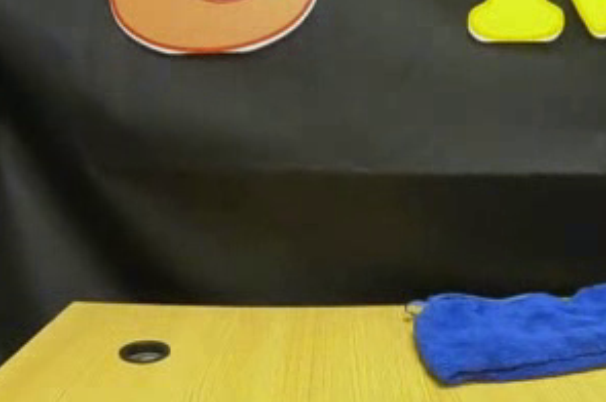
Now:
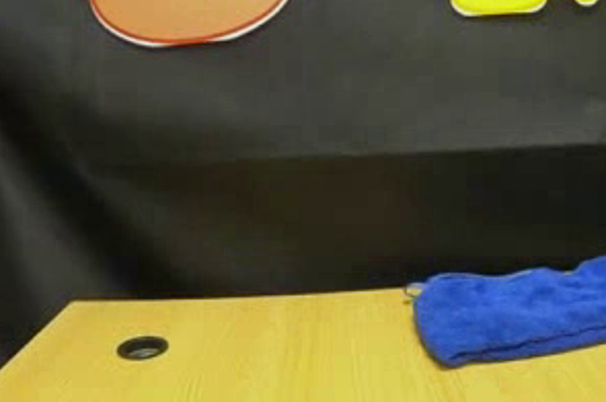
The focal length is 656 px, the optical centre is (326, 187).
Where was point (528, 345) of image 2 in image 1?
[526, 368]
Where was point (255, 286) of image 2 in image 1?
[256, 295]
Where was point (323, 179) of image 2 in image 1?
[331, 194]
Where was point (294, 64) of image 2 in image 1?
[310, 79]
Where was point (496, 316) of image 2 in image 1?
[494, 338]
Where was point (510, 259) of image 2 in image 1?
[510, 282]
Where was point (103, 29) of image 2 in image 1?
[122, 33]
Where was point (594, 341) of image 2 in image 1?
[589, 365]
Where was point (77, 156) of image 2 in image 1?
[87, 158]
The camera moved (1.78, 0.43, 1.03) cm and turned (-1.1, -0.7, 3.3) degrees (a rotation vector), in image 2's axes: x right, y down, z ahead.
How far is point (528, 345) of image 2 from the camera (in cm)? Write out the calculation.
Match in image 1: (526, 368)
Lens distortion: too large to triangulate
Estimated depth: about 54.9 cm
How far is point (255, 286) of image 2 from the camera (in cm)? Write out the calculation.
Match in image 1: (256, 295)
Lens distortion: too large to triangulate
Estimated depth: about 76.6 cm
